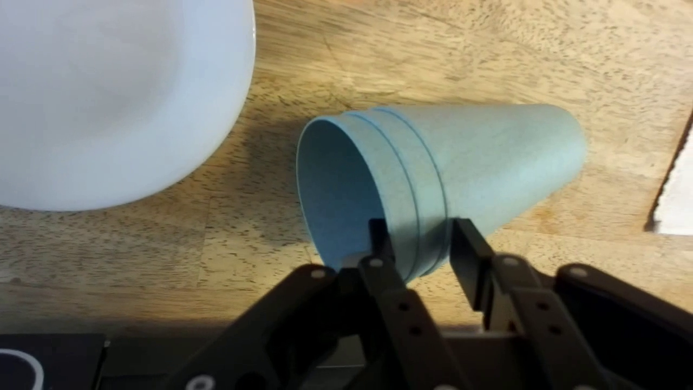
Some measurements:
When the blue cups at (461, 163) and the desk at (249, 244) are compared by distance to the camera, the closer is the blue cups.
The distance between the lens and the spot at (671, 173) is three hundred forty-seven millimetres.
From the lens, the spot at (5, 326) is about two hundred eighteen millimetres away.
